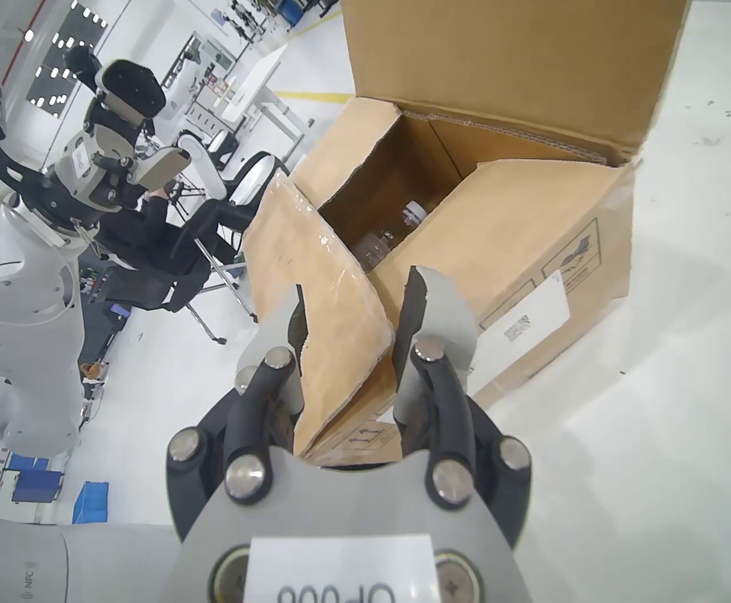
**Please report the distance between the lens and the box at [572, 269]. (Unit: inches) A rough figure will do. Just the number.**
5

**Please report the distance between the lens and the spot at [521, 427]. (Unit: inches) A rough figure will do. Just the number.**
9

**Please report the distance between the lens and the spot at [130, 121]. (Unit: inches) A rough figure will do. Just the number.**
11

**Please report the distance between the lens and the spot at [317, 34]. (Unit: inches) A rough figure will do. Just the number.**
150

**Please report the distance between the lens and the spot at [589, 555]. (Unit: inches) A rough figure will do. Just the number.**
6

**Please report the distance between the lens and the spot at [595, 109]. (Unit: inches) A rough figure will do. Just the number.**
4

